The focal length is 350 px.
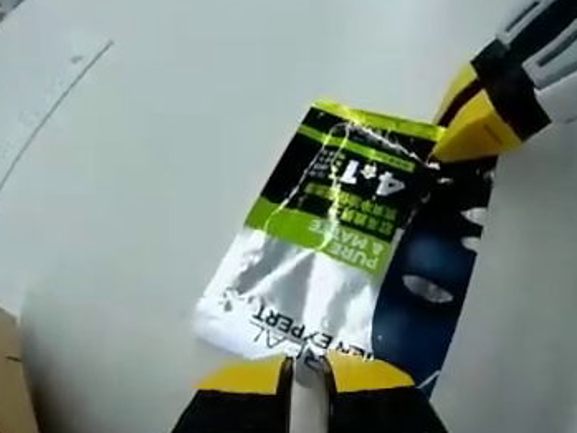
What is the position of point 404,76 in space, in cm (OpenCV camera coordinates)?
(7.9, -9.6, 21.7)

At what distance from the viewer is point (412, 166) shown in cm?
18.6

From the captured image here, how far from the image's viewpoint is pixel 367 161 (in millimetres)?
191

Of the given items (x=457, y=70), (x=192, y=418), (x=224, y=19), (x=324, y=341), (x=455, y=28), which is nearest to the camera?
(x=192, y=418)

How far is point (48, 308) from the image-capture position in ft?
0.610

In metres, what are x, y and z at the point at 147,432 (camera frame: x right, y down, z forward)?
(-0.075, 0.113, 0.147)

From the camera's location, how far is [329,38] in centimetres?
24.6

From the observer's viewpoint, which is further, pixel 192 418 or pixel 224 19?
pixel 224 19

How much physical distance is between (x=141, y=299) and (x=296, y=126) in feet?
0.455

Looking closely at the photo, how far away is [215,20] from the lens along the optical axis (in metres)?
0.284

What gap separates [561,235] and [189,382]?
215 millimetres

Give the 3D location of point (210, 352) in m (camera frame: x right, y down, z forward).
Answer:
(-0.039, 0.068, 0.162)

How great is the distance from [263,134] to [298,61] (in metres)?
0.071

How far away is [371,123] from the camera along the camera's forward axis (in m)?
0.203

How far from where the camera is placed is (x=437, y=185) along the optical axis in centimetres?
17.8

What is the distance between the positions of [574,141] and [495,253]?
0.112 meters

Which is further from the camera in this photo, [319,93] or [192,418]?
[319,93]

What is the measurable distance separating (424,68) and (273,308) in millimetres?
188

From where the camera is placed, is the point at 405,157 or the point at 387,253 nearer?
the point at 387,253

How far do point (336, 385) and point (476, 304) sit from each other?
0.323ft

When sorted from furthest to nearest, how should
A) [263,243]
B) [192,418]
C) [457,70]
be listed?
[457,70] > [263,243] > [192,418]

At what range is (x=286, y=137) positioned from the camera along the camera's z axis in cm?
21.0

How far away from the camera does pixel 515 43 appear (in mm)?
132
